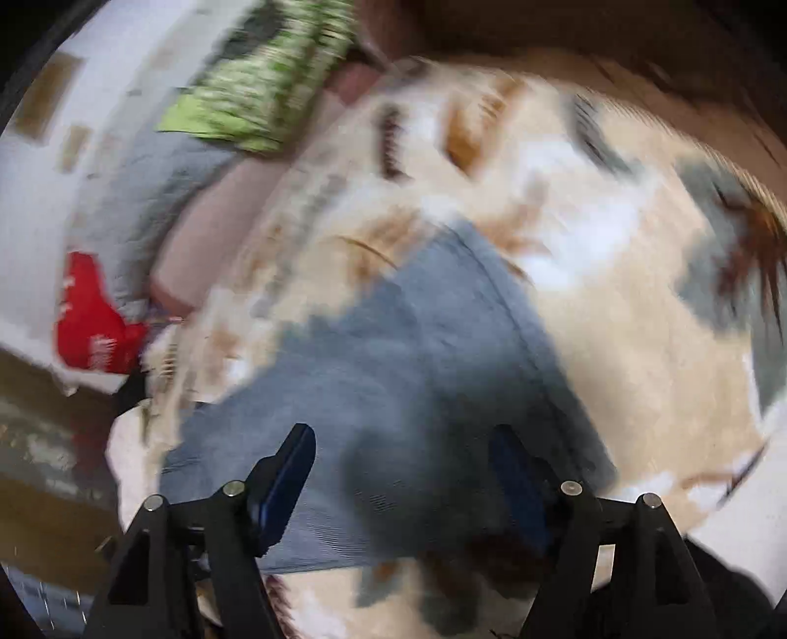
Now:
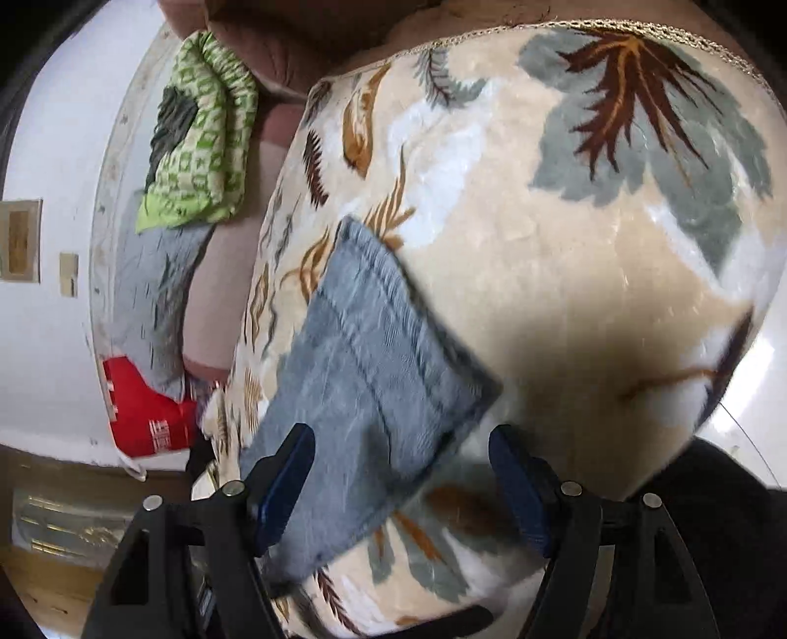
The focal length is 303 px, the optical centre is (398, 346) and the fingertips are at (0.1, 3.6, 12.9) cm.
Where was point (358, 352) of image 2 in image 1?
[440, 377]
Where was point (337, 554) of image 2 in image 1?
[315, 568]
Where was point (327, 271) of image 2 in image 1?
[408, 263]
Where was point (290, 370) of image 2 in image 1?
[306, 351]
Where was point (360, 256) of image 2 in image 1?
[468, 267]
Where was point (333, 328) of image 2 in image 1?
[400, 331]
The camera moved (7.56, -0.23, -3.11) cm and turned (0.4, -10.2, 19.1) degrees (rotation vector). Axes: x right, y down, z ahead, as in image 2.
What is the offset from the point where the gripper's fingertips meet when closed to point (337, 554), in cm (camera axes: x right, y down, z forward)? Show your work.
In image 1: (315, 568)
Lens distortion: too large to triangulate
Depth ≈ 21.4 cm
Right of the camera ≈ -5.3 cm
Down from the camera ≈ 18.0 cm
Offset = (right, down, depth) - fingertips = (-5.3, 18.0, 21.4) - (0.1, 3.6, 12.9) = (-5.4, 14.4, 8.5) cm
Between the fingers? no
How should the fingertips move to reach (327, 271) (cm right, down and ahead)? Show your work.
In image 1: (408, 263)
Lens distortion: small
With the camera's turn undone = (408, 263) rotated by (-0.4, 10.2, -19.1) degrees = (434, 256)
Shift in x = 434 - 327 = 107 px
Pixels from centre = 434 - 398 = 36 px
Depth = (focal length × move right - pixels from centre × move ahead) / shift = (303 × 7.56 - 36 × (-3.11)) / 107 = (2290.68 - (-111.96)) / 107 = 2402.64 / 107 = 22.5 cm
Right of the camera ≈ -5.4 cm
Down from the camera ≈ -5.8 cm
Offset = (right, down, depth) - fingertips = (-5.4, -5.8, 22.5) - (0.1, 3.6, 12.9) = (-5.5, -9.4, 9.6) cm
Between the fingers? no
